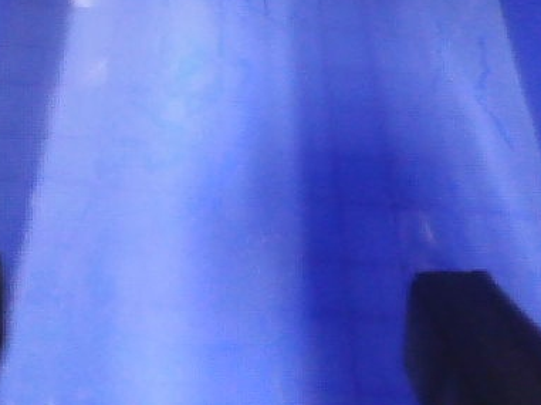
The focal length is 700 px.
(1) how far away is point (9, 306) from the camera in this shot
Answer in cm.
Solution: Somewhere near 31.1 cm.
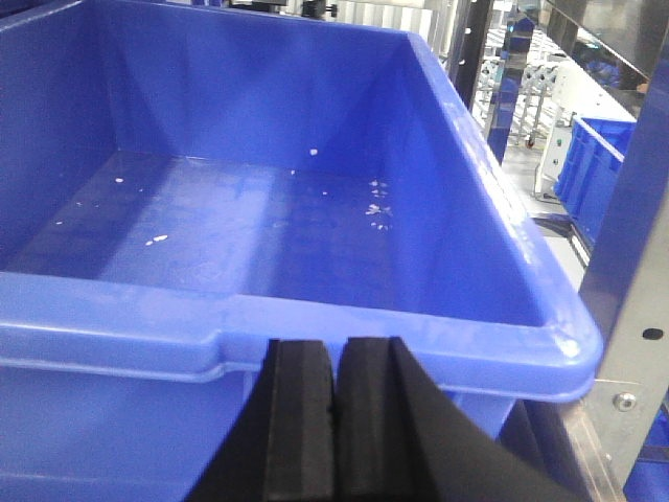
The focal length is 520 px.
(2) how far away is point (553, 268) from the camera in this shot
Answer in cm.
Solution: Somewhere near 19.6 cm.
